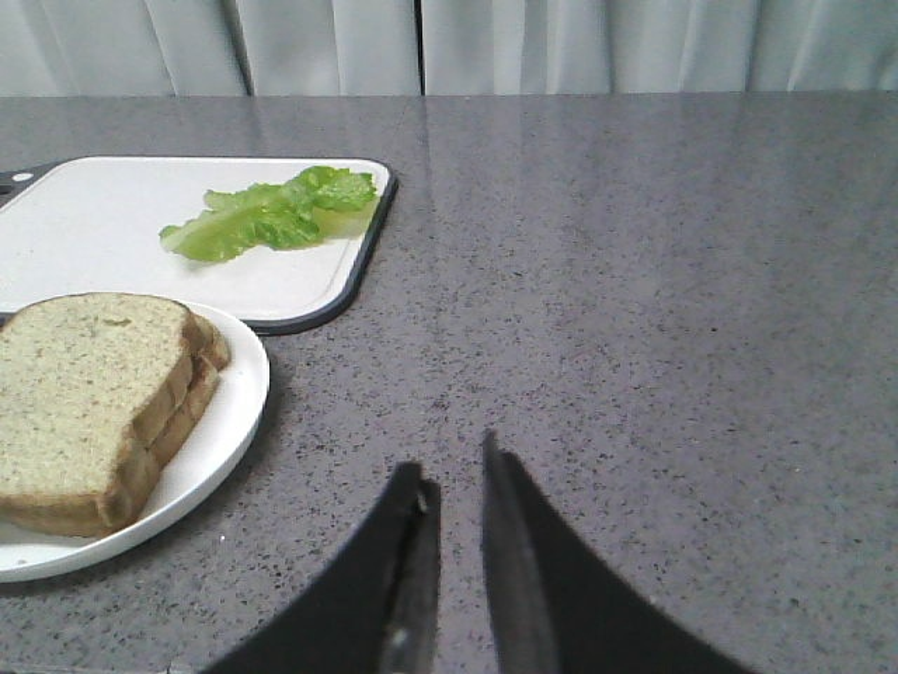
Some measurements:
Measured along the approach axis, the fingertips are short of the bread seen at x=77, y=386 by 19.0 cm.
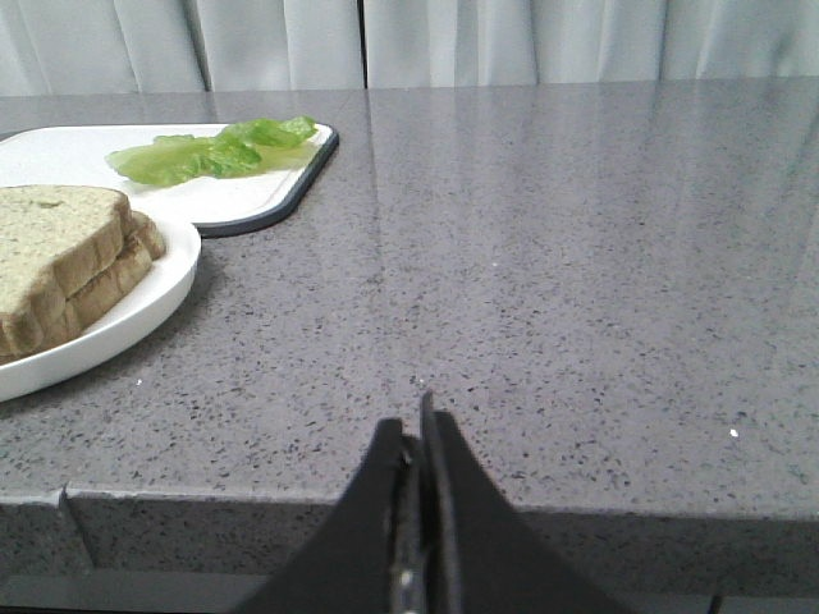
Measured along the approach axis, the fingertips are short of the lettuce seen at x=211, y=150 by 37.9 cm.
